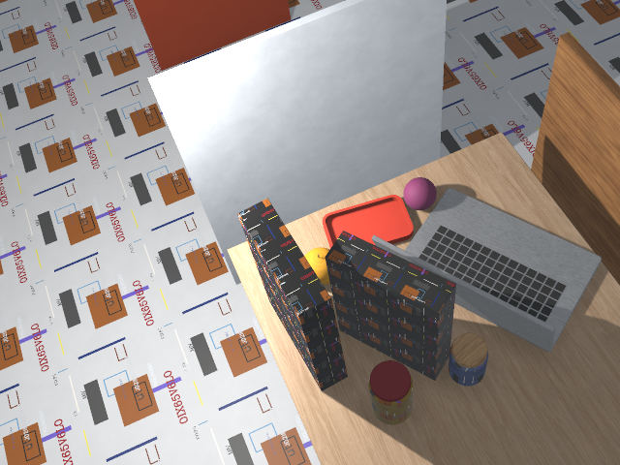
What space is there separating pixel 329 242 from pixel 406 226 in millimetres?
159

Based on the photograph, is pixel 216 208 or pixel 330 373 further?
pixel 216 208

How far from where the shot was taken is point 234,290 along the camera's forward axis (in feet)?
7.171

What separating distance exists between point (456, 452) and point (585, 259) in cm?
44.7

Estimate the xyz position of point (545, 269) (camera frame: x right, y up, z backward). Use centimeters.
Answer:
(44.4, -7.0, -141.9)

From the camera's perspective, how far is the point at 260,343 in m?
2.087

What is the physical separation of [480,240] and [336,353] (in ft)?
1.313

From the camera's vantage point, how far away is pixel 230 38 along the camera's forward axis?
270.1cm

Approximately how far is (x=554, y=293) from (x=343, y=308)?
0.401 m

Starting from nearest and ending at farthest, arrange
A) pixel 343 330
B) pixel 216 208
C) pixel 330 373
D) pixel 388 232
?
1. pixel 330 373
2. pixel 343 330
3. pixel 388 232
4. pixel 216 208

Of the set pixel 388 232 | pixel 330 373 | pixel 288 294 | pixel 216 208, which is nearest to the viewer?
pixel 288 294

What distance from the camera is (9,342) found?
2.183 m

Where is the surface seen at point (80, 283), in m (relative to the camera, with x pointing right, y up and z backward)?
(-0.688, -0.153, -2.261)

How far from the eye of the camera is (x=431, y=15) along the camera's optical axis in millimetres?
1652

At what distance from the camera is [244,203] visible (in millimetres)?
1909

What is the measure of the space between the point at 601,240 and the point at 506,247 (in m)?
0.310

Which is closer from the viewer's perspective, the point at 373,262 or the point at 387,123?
the point at 373,262

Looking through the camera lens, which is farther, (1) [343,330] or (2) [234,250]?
(2) [234,250]

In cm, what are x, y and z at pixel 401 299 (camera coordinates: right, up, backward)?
(13.9, -10.2, -114.7)

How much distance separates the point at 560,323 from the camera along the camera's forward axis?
136.0cm

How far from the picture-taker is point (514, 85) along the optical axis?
8.088 ft

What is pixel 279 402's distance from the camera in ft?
6.530

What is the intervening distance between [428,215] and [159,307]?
3.207 feet
